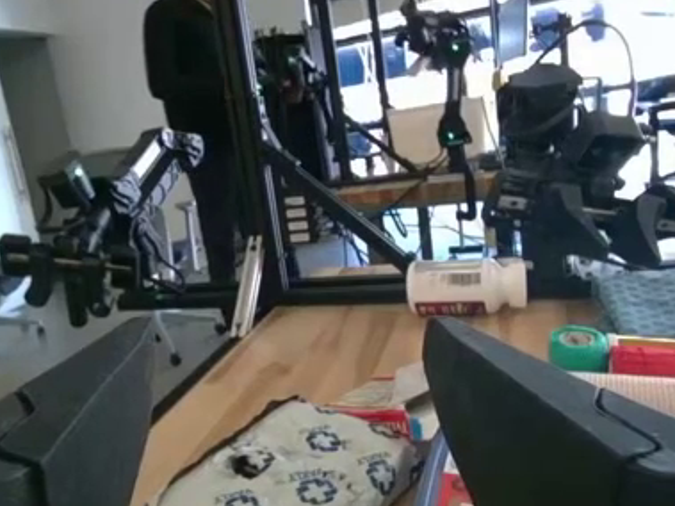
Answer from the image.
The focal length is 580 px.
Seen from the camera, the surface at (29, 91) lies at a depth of 422.4 centimetres.
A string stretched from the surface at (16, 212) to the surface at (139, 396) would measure 457.8 centimetres.
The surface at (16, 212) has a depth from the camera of 400.4 centimetres.
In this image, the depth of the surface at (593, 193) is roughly 60.0 centimetres.
